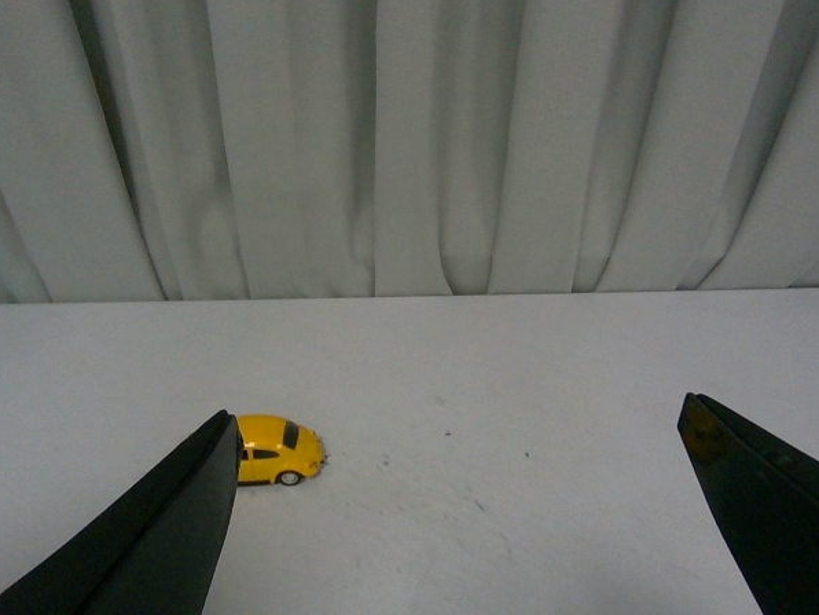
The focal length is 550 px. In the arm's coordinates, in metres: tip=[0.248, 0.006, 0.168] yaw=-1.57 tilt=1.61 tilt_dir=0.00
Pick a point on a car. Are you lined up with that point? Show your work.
Car: pixel (271, 451)
Spot straight below the gripper: below the image
Offset right in the image ≈ -0.090 m
Offset up in the image ≈ 0.187 m
Image right, in the arm's axes = (cos(yaw), sin(yaw)) = (cos(-1.57), sin(-1.57)) = (0.001, -1.000)
Image up, in the arm's axes = (-sin(yaw), cos(yaw)) = (1.000, 0.001)
Move = offset right * image right + offset up * image up = -0.090 * (0.001, -1.000) + 0.187 * (1.000, 0.001) = (0.187, 0.090) m
Goal = tip + move = (0.248, 0.006) + (0.187, 0.090) = (0.435, 0.096) m
Distance to move = sqrt(0.187^2 + 0.090^2) = 0.208 m
Lined up (within 0.02 m)? 0.208 >= 0.02, so no
